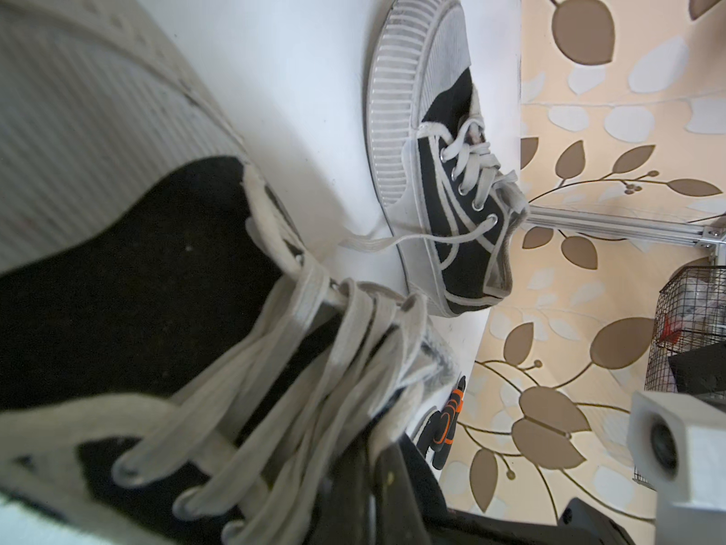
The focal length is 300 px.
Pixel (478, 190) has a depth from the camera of 8 in.
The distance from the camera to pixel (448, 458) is 27 in.
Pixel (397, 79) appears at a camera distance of 6 in.
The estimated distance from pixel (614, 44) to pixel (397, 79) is 19 in.
